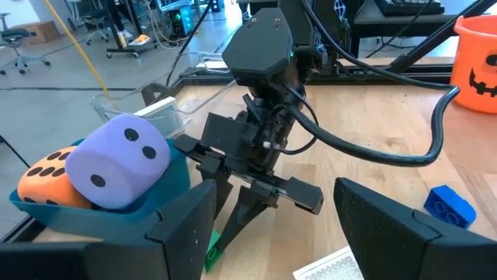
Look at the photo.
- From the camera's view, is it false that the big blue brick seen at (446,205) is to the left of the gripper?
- Yes
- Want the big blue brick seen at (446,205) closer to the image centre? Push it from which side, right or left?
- Right
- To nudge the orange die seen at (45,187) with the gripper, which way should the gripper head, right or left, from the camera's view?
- Left
